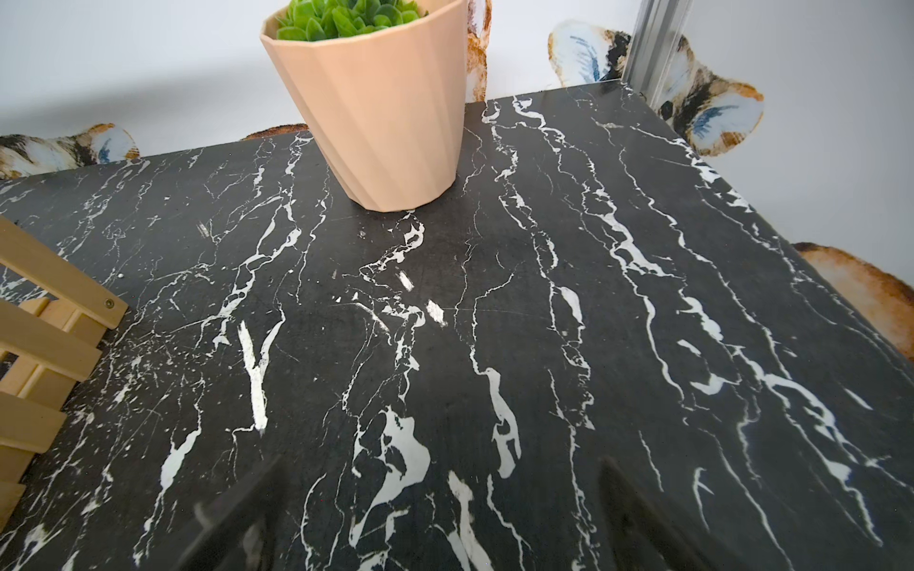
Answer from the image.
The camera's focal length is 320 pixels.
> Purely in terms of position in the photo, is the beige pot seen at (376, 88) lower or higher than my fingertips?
higher
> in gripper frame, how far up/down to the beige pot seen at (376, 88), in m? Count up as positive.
0.102
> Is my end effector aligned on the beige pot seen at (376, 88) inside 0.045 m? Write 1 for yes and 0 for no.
0
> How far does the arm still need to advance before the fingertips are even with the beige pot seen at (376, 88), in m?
0.153
